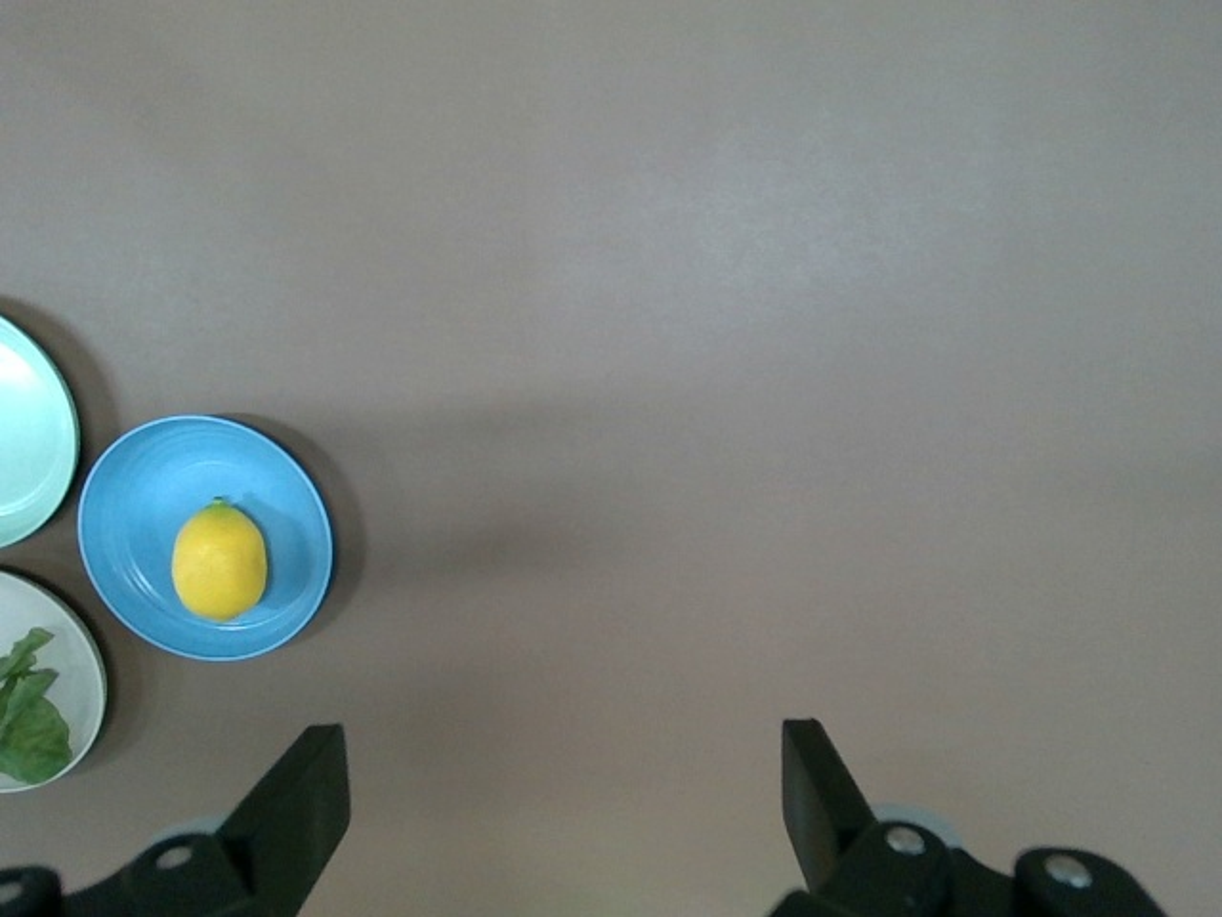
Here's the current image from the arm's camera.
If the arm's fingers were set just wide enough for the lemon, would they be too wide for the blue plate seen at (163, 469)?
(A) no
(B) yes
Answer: (A) no
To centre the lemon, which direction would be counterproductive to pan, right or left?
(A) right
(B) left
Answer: (A) right
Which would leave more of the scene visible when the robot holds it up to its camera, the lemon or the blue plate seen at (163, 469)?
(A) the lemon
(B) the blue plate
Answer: (A) the lemon
